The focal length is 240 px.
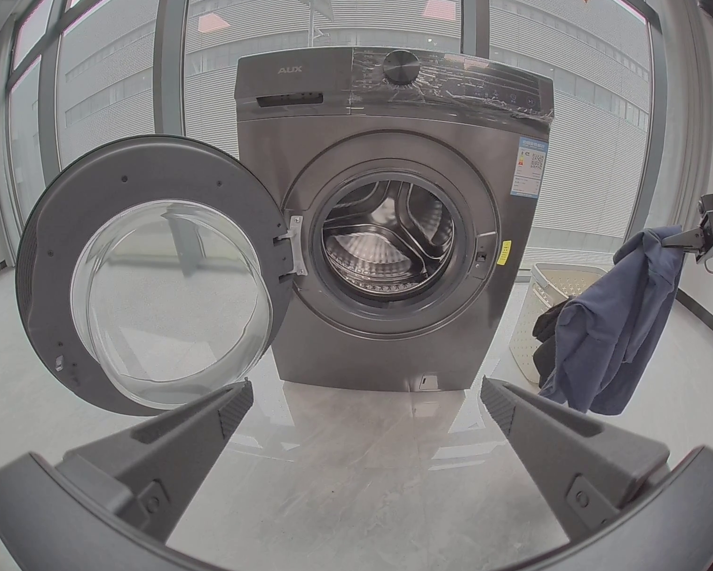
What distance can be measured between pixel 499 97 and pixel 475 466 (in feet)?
2.663

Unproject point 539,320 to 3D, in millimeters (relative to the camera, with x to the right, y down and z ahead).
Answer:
(539, 116, 619)

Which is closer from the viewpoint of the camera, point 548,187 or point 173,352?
point 173,352

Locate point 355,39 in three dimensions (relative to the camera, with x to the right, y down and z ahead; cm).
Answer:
(-0.9, -109.1, 77.2)

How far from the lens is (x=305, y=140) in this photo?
377 mm

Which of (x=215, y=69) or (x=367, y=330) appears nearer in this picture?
(x=367, y=330)

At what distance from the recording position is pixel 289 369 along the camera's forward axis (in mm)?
692

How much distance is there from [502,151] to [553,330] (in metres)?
0.517

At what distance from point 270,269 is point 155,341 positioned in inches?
8.82

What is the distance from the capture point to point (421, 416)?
0.654m

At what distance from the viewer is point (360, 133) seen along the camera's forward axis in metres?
0.365

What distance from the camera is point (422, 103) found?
12.85 inches

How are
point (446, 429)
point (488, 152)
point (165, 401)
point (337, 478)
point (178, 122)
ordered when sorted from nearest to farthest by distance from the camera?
point (165, 401) < point (488, 152) < point (337, 478) < point (446, 429) < point (178, 122)

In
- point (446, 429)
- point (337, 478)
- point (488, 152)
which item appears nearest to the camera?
point (488, 152)

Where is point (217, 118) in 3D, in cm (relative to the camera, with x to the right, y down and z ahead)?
(-70.9, -82.3, 96.3)

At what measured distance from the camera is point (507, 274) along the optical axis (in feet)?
1.583

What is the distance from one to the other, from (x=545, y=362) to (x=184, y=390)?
33.21 inches

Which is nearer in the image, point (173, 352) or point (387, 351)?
point (173, 352)

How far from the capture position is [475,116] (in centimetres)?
32.8

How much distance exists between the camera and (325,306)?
56.8 cm

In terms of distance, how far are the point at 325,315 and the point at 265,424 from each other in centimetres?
37.0

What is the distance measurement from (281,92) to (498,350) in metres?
1.040

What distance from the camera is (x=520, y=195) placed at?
0.393 metres
